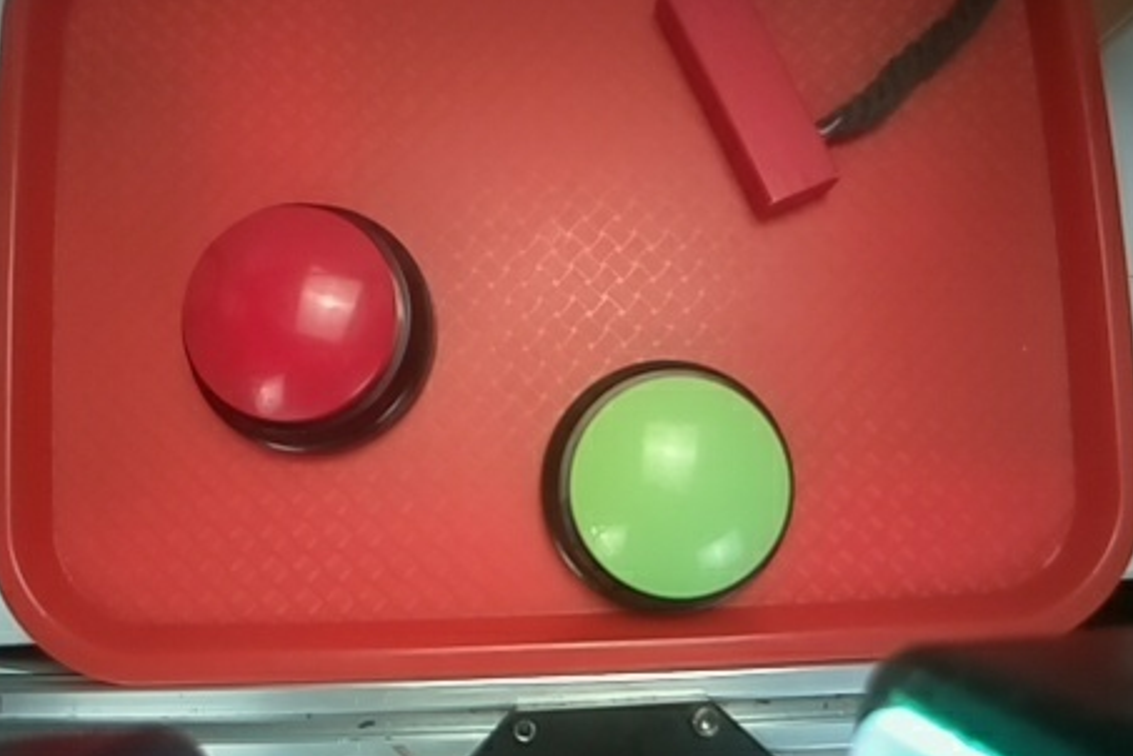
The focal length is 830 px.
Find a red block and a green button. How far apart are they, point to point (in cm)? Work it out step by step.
Red block: at (744, 96), depth ≈ 28.6 cm
Green button: at (676, 481), depth ≈ 26.2 cm
Offset in the image plane ≈ 13.9 cm
Depth offset = 28.6 - 26.2 = 2.4 cm
Total distance = √(offset in the image plane² + depth offset²) = √(13.9² + 2.4²) = 14.1 cm
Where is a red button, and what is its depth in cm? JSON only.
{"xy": [298, 319], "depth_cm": 26.3}
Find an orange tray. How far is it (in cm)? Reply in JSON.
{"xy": [543, 619], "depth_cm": 29.3}
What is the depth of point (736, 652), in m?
0.281
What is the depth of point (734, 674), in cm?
28.1
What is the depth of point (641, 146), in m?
0.300
